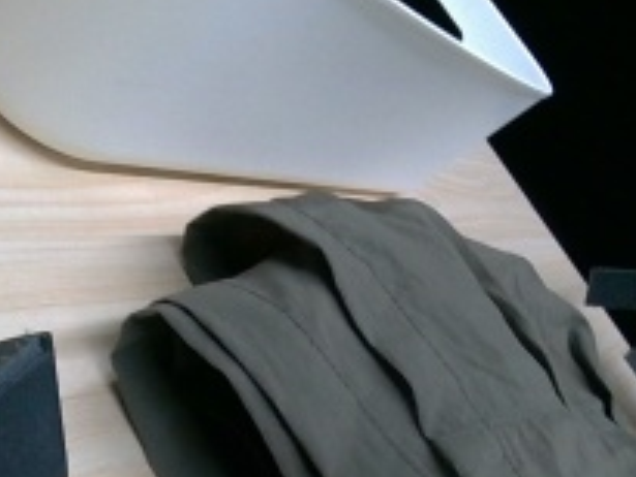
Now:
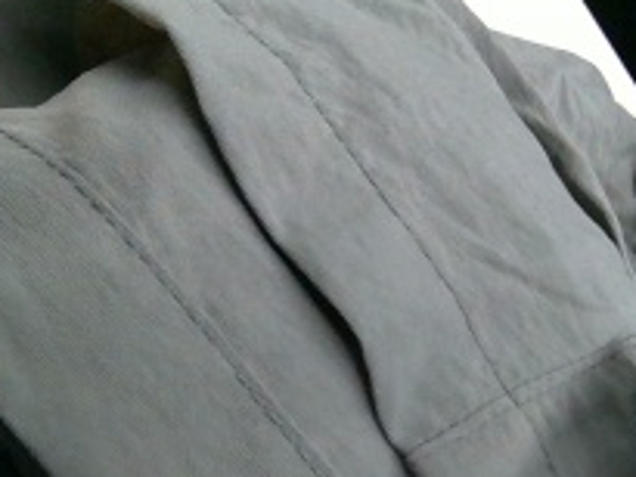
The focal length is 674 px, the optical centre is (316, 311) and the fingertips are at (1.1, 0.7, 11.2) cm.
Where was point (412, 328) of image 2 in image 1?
[435, 387]
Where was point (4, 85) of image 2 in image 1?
[195, 265]
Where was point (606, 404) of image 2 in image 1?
[536, 434]
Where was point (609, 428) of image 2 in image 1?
[534, 449]
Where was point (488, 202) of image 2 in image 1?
[469, 334]
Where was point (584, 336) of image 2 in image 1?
[521, 402]
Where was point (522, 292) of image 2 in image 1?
[488, 378]
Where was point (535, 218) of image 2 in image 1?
[489, 345]
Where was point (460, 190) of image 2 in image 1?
[455, 328]
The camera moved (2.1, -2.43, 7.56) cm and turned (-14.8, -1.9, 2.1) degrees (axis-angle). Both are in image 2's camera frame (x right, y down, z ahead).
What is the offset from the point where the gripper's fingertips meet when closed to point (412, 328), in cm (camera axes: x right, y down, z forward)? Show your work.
In image 1: (435, 387)
Lens distortion: small
Corrected for the turn = (435, 387) rotated by (14.8, 1.9, -2.1) degrees = (459, 207)
Disparity in y = 207 - 328 = -121 px
Pixels from centre = 207 - 311 = -104 px
Depth = (focal length · move down - pixels from centre · move ahead) / disparity = (674 · (-2.43) - (-104) · 7.56) / (-121) = (-1637.82 - (-786.24)) / (-121) = -851.58 / (-121) = 7.0 cm
Right of the camera = (x - centre x) · depth / focal length = (412 - 316) · 7.0 / 674 = 1.0 cm
Down from the camera = (y - centre y) · depth / focal length = (328 - 311) · 7.0 / 674 = 0.2 cm
Offset = (right, down, depth) - fingertips = (1.0, 0.2, 7.0) - (1.1, 0.7, 11.2) = (-0.1, -0.5, -4.2) cm
Between the fingers? maybe
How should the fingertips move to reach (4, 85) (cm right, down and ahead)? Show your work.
In image 1: (195, 265)
Lens distortion: small
Corrected for the turn = (195, 265) rotated by (14.8, 1.9, -2.1) degrees = (207, 88)
Disparity in x = 207 - 4 = 203 px
Pixels from centre = 207 - 316 = -109 px
Depth = (focal length · move right - pixels from centre · move ahead) / disparity = (674 · 2.1 - (-109) · 7.56) / 203 = (1415.4 - (-824.04)) / 203 = 2239.44 / 203 = 11.0 cm
Right of the camera = (x - centre x) · depth / focal length = (4 - 316) · 11.0 / 674 = -5.1 cm
Down from the camera = (y - centre y) · depth / focal length = (85 - 311) · 11.0 / 674 = -3.7 cm
Offset = (right, down, depth) - fingertips = (-5.1, -3.7, 11.0) - (1.1, 0.7, 11.2) = (-6.2, -4.4, -0.2) cm
Between the fingers? no
